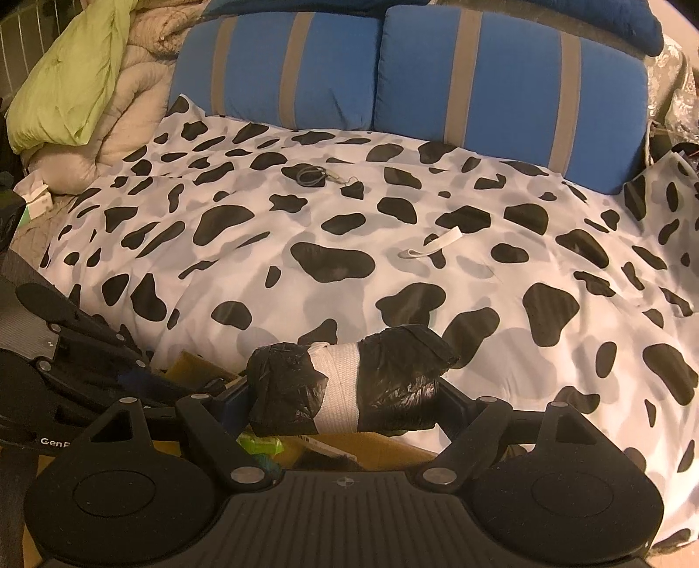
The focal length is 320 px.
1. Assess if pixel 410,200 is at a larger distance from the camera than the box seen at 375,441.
yes
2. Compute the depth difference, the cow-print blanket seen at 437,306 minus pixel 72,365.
My estimate is 190 millimetres.
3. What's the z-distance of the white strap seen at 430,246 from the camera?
396 millimetres, roughly.
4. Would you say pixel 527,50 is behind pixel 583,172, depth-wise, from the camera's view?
no
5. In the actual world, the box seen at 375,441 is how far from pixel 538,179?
Straight line: 522 millimetres.
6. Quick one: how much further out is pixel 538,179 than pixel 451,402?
About 377 millimetres further away.
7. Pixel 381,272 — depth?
373 millimetres or so.
